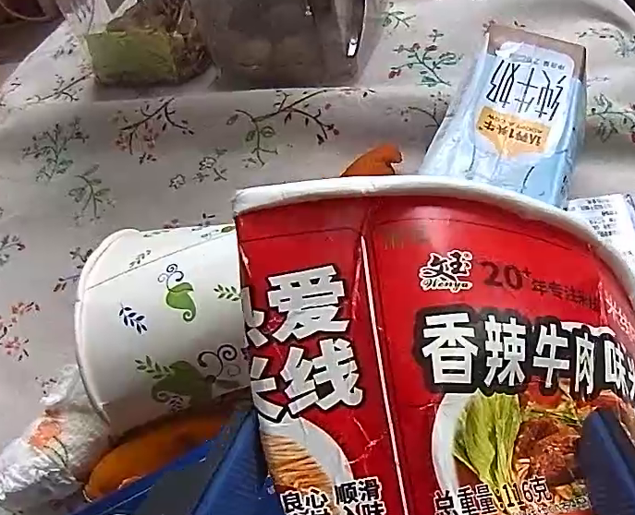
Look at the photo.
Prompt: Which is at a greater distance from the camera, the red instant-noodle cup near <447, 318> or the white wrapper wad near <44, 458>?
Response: white wrapper wad

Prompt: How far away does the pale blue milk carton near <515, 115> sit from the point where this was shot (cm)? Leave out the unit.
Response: 20.7

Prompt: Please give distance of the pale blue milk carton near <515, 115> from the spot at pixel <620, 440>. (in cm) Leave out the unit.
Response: 14.9

